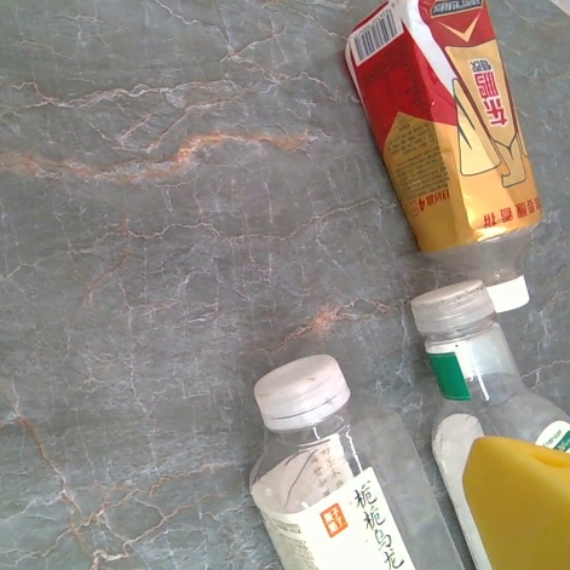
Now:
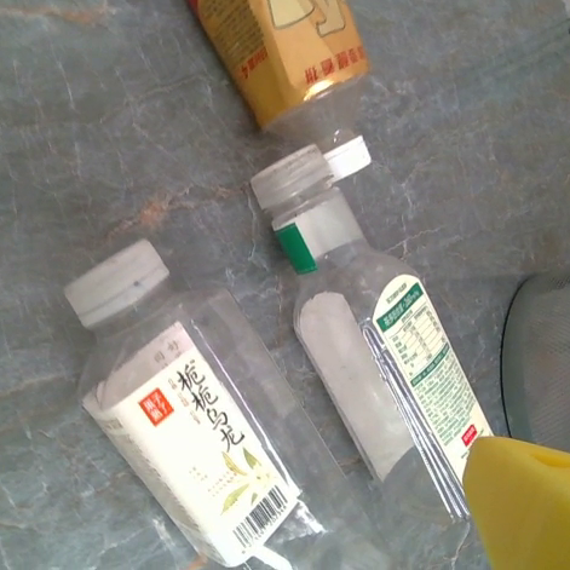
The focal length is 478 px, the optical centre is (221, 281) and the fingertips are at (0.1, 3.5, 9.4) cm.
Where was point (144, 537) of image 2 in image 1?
out of view
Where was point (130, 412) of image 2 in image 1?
[311, 520]
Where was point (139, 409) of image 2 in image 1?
[319, 520]
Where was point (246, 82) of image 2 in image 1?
[420, 213]
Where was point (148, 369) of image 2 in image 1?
[330, 482]
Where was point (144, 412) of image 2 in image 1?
[323, 523]
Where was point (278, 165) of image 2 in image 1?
[447, 296]
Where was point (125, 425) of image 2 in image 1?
[303, 532]
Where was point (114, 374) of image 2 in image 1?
[299, 482]
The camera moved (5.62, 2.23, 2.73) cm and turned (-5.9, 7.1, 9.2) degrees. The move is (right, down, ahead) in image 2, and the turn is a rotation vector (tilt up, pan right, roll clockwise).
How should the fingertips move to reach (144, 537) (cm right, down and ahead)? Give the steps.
Same point in image 1: out of view, so can't triangulate
Estimated depth ~ 20.9 cm
Right of the camera = (x - centre x) * depth / focal length = (144 - 221) * 20.9 / 478 = -3.4 cm
Down from the camera = (y - centre y) * depth / focal length = (537 - 281) * 20.9 / 478 = 11.2 cm
Offset = (right, down, depth) - fingertips = (-3.4, 11.2, 20.9) - (0.1, 3.5, 9.4) = (-3.5, 7.7, 11.5) cm
Between the fingers? no
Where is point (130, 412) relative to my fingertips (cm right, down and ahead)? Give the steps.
Same point in image 1: (311, 520)
Lens distortion: small
With the camera's turn undone = (311, 520) rotated by (5.9, -7.1, -9.2) degrees = (279, 446)
Shift in x = 279 - 130 = 149 px
Pixels from centre = 279 - 221 = 58 px
Depth = (focal length * move right - pixels from centre * move ahead) / shift = (478 * 5.62 - 58 * 2.73) / 149 = (2686.36 - 158.34) / 149 = 2528.02 / 149 = 17.0 cm
Right of the camera = (x - centre x) * depth / focal length = (130 - 221) * 17.0 / 478 = -3.2 cm
Down from the camera = (y - centre y) * depth / focal length = (412 - 281) * 17.0 / 478 = 4.7 cm
Offset = (right, down, depth) - fingertips = (-3.2, 4.7, 17.0) - (0.1, 3.5, 9.4) = (-3.3, 1.2, 7.6) cm
Between the fingers? no
